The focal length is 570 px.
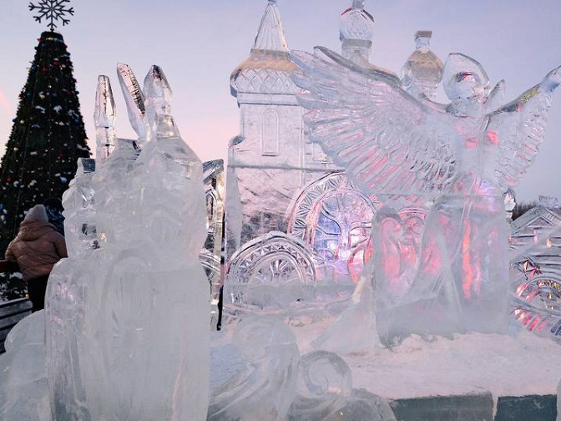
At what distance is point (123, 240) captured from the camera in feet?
7.77

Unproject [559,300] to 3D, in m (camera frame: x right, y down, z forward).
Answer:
(1.99, 0.64, 3.87)

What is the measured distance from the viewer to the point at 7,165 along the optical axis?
8094mm

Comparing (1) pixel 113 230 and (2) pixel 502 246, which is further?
(2) pixel 502 246

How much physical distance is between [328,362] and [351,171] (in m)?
1.67

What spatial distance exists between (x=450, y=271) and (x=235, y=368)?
1.38m

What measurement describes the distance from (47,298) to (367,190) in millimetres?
2078

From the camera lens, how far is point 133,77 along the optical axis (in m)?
3.88

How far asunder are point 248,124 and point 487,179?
2313 millimetres

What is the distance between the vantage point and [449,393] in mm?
2578

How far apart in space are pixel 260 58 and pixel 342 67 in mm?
1863

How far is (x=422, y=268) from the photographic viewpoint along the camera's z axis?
3.37 m

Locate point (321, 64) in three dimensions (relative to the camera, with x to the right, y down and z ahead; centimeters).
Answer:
(26, -88, 347)

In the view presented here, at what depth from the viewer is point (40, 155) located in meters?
7.96

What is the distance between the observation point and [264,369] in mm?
2239

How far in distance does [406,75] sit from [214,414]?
336 centimetres

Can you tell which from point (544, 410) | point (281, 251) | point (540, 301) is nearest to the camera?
point (544, 410)

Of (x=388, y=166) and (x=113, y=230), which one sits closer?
(x=113, y=230)

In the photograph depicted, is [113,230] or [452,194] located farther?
[452,194]

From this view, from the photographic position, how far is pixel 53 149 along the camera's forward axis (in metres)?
8.00

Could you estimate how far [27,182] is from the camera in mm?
7885

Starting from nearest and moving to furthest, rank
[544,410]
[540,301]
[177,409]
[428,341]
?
[177,409] → [544,410] → [428,341] → [540,301]

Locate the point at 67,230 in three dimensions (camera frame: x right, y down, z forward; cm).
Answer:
(-93, 9, 262)
